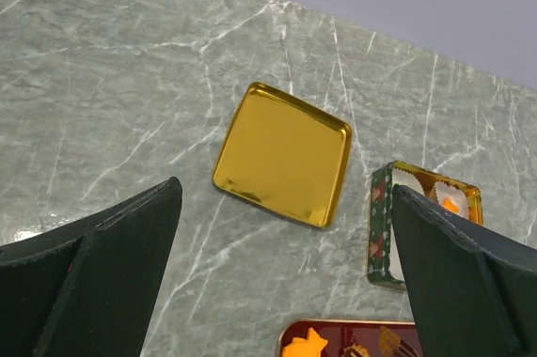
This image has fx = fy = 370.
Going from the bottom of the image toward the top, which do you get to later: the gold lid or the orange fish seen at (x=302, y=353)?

The gold lid

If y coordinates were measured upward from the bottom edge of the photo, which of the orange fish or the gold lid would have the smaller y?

The orange fish

